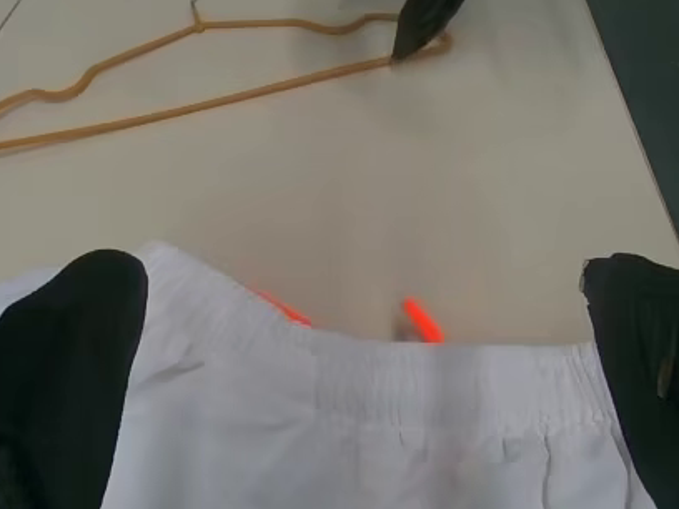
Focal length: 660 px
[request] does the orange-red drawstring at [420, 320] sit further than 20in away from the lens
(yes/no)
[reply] No
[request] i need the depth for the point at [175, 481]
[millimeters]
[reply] 204mm
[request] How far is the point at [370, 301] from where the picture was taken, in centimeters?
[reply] 25.4cm
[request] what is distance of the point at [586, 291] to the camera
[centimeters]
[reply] 10.4cm
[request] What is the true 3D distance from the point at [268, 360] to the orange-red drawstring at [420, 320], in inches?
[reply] 2.2in
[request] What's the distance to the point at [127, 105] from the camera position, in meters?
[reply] 0.355m
